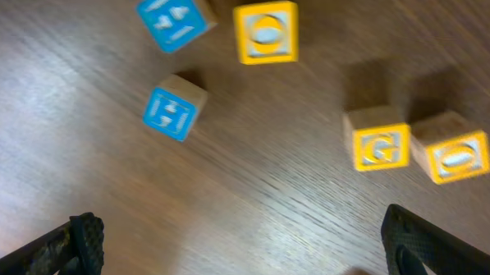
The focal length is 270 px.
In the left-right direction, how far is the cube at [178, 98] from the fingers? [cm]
3.4 centimeters left
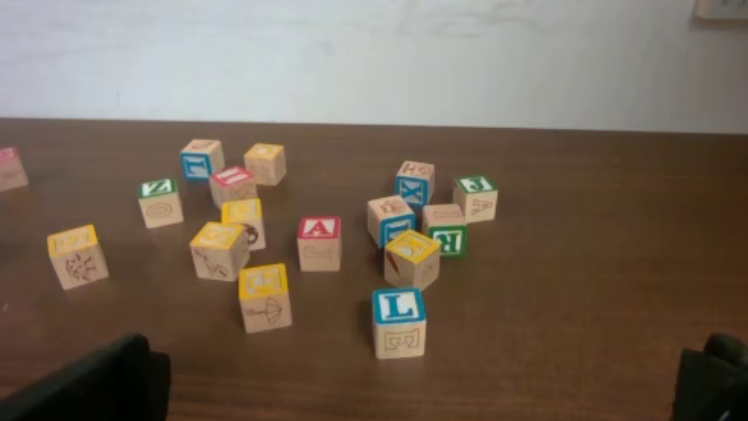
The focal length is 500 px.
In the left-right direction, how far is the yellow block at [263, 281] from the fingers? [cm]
8.7 centimeters left
